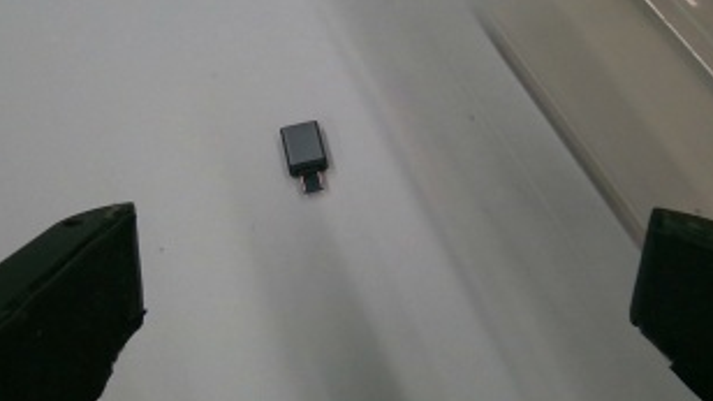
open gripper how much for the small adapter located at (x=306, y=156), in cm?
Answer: 1.4 centimetres.
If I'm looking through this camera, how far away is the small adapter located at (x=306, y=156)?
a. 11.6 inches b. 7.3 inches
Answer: b.
